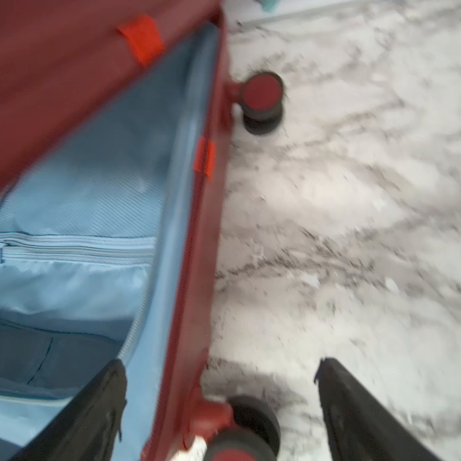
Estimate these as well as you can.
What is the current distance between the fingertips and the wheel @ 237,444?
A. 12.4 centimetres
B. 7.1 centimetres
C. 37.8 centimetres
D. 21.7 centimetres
A.
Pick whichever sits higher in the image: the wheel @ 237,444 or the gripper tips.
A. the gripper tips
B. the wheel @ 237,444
A.
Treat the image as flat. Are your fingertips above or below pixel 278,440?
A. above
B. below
A.
